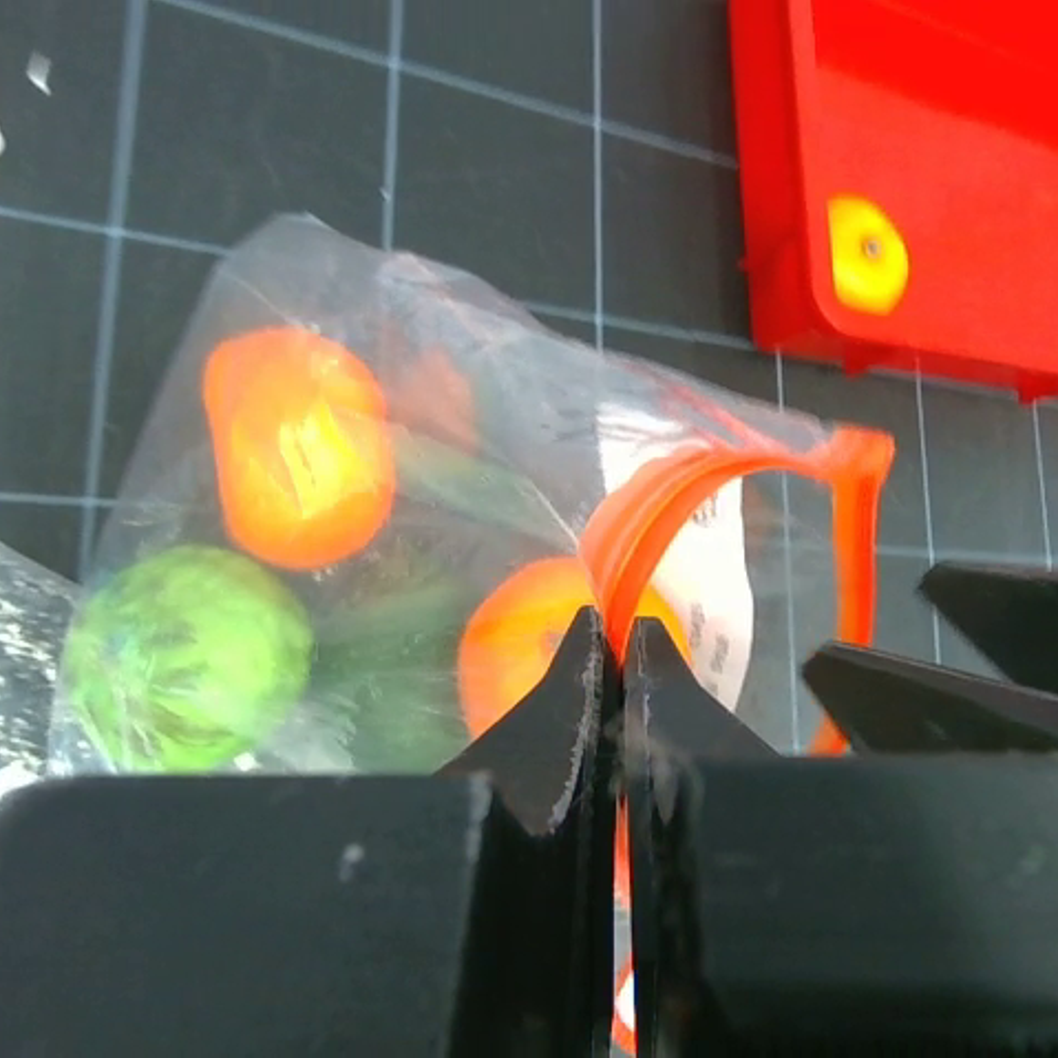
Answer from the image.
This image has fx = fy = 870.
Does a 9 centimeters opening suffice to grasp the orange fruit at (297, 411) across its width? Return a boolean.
True

